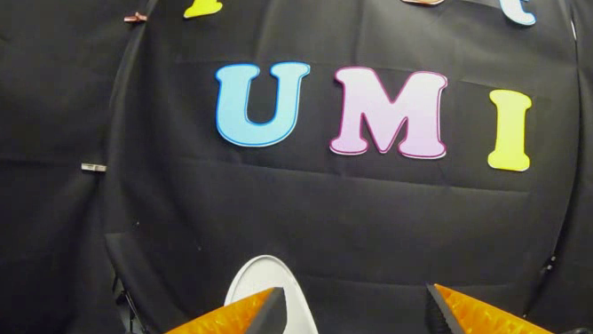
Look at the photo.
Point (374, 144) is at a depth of 34.6 inches.
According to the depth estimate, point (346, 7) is 34.7 inches from the camera.
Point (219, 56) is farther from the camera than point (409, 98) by 5.4 inches.
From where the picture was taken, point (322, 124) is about 36.0 inches away.
